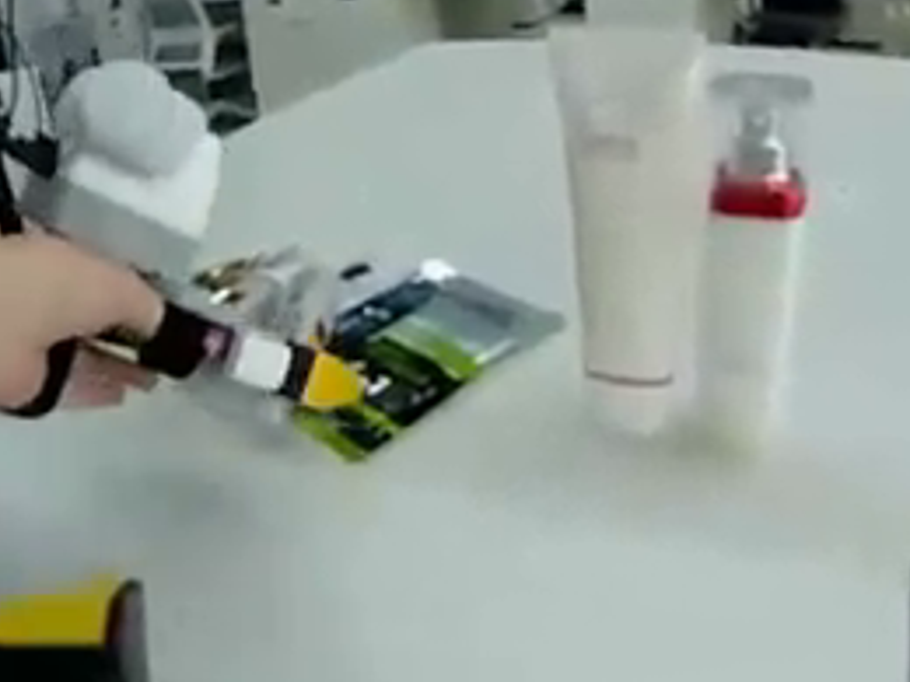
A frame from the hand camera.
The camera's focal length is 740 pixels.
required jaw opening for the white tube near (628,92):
0.050 metres
